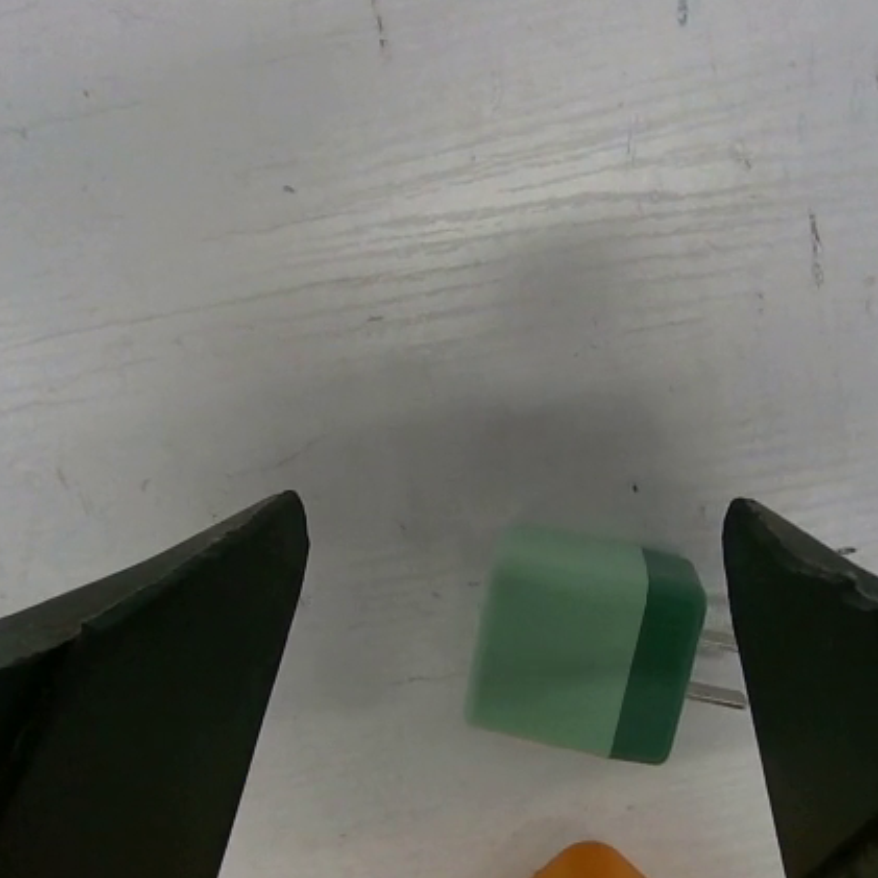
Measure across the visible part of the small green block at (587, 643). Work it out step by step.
Real size ≈ 4.4 cm
Edges: (482, 619), (691, 667)
Size in the image = √((691 − 482)² + (667 − 619)²) = 214 px
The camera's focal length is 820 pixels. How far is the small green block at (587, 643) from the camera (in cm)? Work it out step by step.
Depth = focal length × real size / size in the image = 820 × 4.4 / 214 = 16.9 cm
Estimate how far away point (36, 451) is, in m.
0.184
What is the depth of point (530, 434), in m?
0.184
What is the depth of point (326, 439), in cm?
18.4
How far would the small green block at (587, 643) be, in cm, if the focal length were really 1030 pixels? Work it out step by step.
Depth = focal length × real size / size in the image = 1030 × 4.4 / 214 = 21.2 cm
